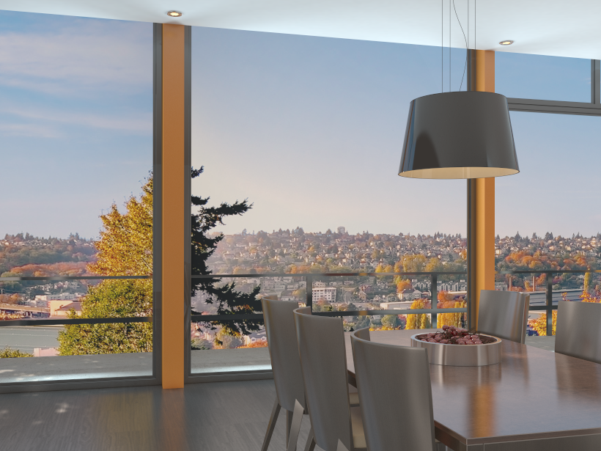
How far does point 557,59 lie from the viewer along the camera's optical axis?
688 centimetres

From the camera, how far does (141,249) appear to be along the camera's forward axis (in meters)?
5.72

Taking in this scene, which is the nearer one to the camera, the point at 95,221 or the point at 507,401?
the point at 507,401

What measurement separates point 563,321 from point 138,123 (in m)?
3.92

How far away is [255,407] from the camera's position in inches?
195

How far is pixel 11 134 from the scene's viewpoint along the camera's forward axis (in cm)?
546

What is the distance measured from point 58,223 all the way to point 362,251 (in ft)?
9.12

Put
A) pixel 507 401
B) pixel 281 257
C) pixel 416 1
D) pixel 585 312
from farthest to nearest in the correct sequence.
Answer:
pixel 281 257, pixel 416 1, pixel 585 312, pixel 507 401

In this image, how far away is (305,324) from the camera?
2.74 m

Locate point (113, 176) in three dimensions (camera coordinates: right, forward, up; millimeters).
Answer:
(-1630, 5673, 429)

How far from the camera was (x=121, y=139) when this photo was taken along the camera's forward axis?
570 centimetres

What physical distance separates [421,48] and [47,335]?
14.5 ft

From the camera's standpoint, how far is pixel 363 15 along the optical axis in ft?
17.8

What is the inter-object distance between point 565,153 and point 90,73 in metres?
4.80

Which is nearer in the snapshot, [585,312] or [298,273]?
[585,312]

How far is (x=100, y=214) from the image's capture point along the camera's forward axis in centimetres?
564

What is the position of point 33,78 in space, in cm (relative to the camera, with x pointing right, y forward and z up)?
(-227, 552, 125)

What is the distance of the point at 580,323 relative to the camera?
10.9ft

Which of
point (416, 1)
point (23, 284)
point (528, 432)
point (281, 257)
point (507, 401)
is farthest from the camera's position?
point (281, 257)

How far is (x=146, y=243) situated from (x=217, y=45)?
191 cm

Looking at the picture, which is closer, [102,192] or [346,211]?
[102,192]

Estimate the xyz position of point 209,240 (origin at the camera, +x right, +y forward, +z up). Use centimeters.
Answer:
(-82, 588, -13)

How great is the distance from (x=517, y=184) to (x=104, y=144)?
13.4 feet
